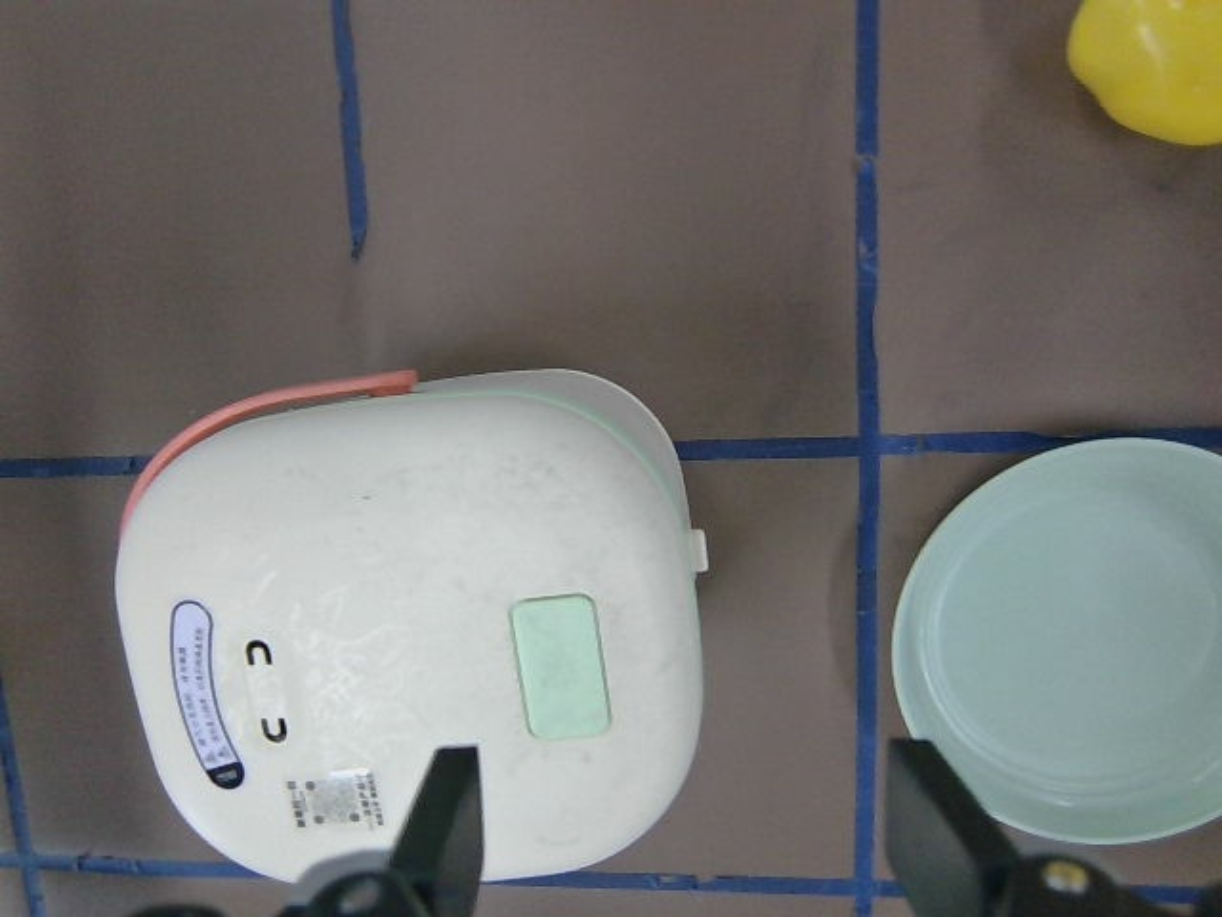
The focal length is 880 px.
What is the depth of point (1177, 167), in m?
0.393
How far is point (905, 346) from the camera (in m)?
0.418
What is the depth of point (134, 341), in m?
0.454
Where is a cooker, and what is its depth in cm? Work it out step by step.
Position in the image: (403, 631)
Opposite edges: (121, 630), (698, 622)
Size in the image = sqrt((698 - 121)^2 + (630 - 622)^2) = 577 px
True size ≈ 18.5 cm
Distance = focal length * true size / size in the image = 880 * 18.5 / 577 = 28.2 cm
